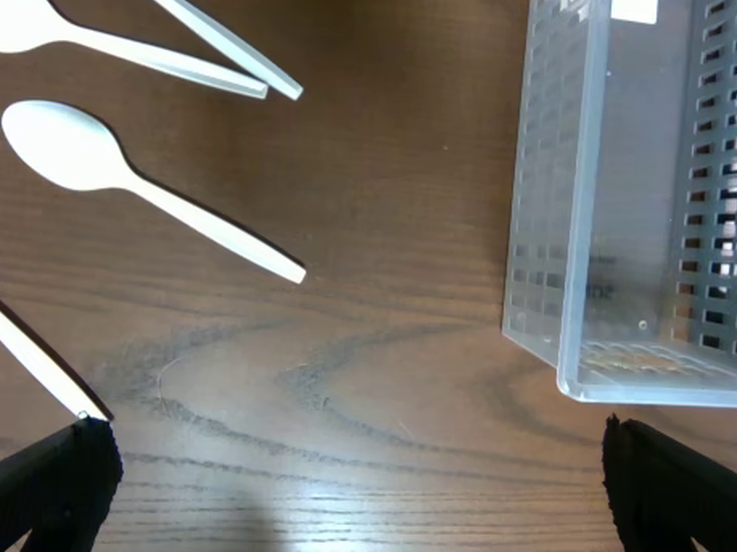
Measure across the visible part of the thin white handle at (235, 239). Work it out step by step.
Real span ≈ 10.0 cm
Edges: (130, 183), (304, 276)
Apparent span = √((304 − 130)² + (276 − 183)²) = 197 px
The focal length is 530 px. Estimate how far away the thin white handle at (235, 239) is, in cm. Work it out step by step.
Distance = focal length × real span ÷ apparent span = 530 × 10.0 ÷ 197 = 26.9 cm
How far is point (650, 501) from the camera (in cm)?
8.1
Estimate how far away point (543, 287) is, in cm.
25.0
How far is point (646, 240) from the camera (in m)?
0.311
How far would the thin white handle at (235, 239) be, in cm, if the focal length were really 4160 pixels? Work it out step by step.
Distance = focal length × real span ÷ apparent span = 4160 × 10.0 ÷ 197 = 211.2 cm
